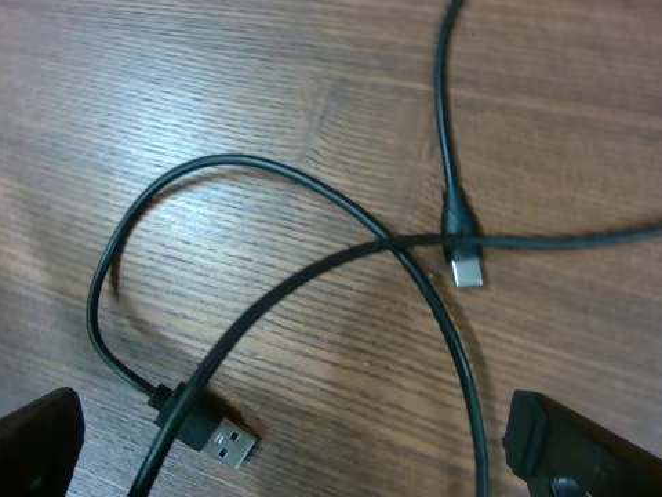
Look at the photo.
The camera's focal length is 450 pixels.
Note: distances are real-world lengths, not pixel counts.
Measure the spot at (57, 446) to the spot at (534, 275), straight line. Approx. 12.5 cm.
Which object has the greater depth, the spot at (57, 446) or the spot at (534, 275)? The spot at (534, 275).
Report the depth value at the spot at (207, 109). Approx. 15.1 cm.
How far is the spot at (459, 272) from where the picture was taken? Approx. 13.3 cm.
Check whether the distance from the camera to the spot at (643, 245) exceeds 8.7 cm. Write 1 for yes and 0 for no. 1
